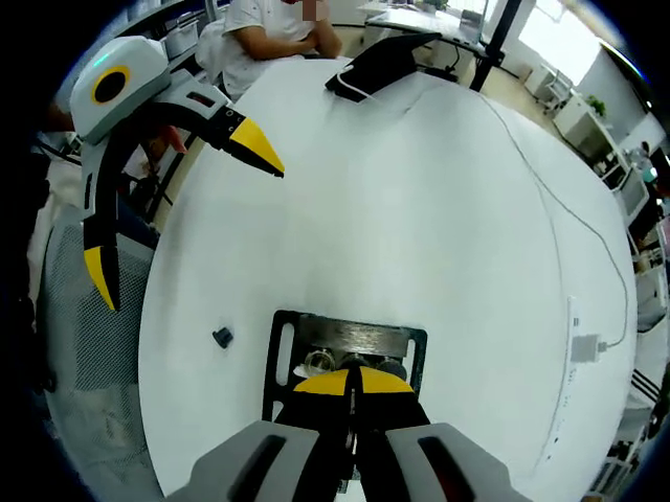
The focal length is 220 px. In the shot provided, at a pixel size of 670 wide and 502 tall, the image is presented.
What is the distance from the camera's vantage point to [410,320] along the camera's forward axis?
0.627 ft

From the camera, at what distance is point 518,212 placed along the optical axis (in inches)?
9.18

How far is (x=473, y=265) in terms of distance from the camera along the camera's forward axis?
0.685 ft

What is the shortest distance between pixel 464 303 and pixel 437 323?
0.037 meters

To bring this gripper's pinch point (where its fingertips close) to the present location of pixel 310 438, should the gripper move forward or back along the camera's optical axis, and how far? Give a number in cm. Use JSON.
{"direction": "back", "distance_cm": 7.7}

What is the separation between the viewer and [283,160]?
9.28 inches

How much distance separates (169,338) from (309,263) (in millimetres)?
179

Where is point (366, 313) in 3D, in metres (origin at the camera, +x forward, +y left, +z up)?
(0.192, -0.018, -0.043)

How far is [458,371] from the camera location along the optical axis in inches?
7.01

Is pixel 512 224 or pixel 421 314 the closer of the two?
pixel 421 314

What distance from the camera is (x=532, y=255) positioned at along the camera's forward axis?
21.6 cm

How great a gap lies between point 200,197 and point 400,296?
0.836 feet

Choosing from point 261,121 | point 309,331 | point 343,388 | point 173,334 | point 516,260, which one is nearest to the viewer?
point 343,388

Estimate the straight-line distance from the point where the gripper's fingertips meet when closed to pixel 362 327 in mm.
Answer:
29

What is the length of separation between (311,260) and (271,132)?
0.640 feet

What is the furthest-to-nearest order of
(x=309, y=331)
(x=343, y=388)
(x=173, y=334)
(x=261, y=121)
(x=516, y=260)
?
1. (x=261, y=121)
2. (x=516, y=260)
3. (x=173, y=334)
4. (x=309, y=331)
5. (x=343, y=388)

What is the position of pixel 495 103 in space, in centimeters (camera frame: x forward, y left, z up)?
(31.9, -34.4, 37.3)

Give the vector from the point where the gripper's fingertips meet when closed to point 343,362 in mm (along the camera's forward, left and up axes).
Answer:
(5, 6, 0)

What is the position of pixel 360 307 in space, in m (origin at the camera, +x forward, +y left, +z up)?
(0.193, -0.013, -0.038)

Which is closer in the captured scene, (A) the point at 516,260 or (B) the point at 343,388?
(B) the point at 343,388

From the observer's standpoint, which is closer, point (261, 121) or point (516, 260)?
point (516, 260)

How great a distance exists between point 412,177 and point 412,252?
0.094 m

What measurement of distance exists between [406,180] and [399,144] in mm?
60

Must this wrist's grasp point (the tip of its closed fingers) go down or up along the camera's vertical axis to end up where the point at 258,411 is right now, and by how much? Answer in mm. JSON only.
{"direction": "down", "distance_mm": 75}

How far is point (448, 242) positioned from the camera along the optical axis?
214 millimetres

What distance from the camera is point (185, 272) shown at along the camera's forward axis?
0.194 metres

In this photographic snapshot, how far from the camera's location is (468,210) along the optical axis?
0.744 ft
